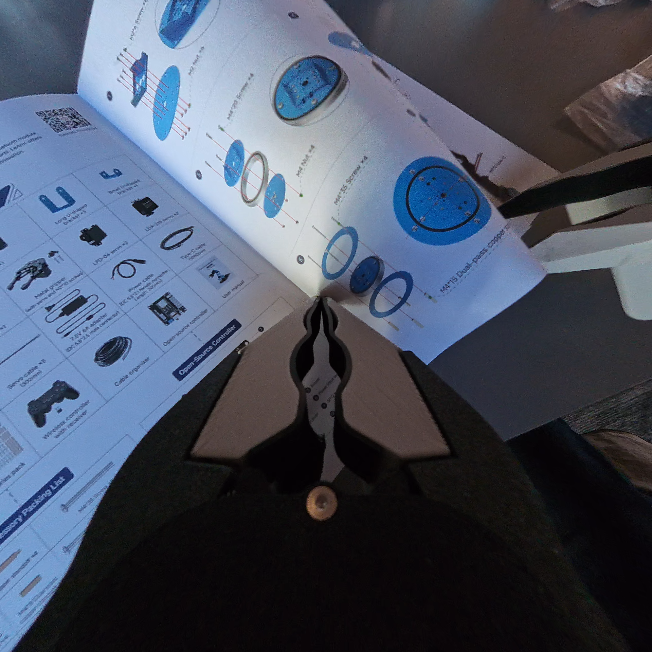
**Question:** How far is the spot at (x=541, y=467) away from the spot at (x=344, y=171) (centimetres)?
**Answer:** approx 30.7cm

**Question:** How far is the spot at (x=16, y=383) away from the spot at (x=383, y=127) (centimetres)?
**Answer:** approx 20.5cm

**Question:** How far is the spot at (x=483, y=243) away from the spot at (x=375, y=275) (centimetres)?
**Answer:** approx 4.7cm

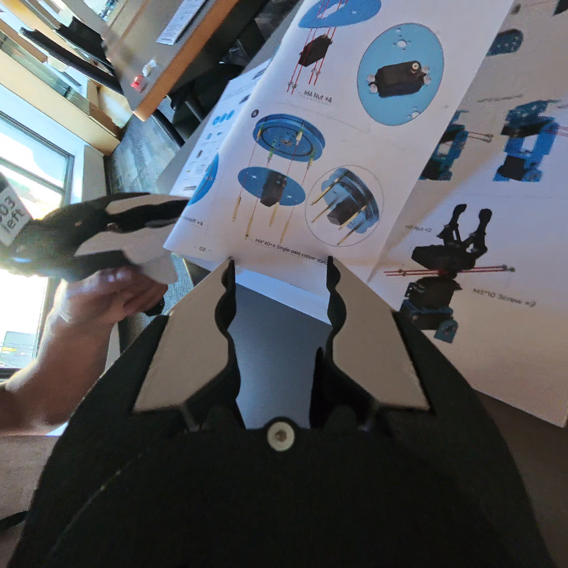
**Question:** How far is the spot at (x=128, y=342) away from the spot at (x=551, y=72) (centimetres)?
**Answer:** approx 202.6cm

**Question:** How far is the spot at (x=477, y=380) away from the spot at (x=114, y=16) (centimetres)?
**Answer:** approx 418.6cm

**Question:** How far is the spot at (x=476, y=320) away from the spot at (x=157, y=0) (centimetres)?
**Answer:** approx 178.3cm

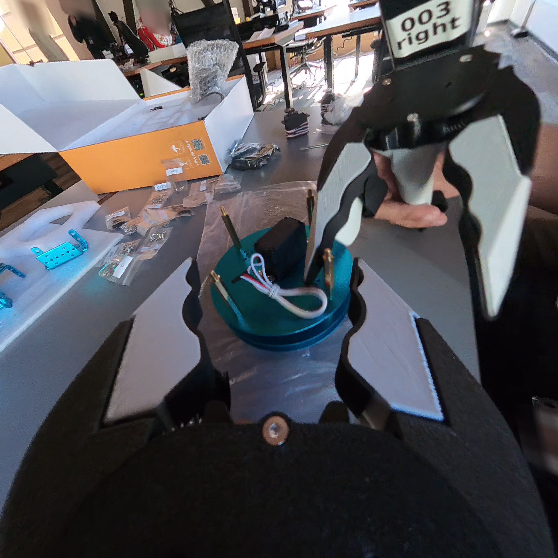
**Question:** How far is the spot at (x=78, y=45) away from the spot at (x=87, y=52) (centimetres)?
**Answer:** approx 14.1cm

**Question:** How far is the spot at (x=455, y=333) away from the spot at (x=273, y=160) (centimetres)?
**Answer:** approx 38.4cm

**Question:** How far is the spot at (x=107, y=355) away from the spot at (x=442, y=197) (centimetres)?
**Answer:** approx 26.5cm

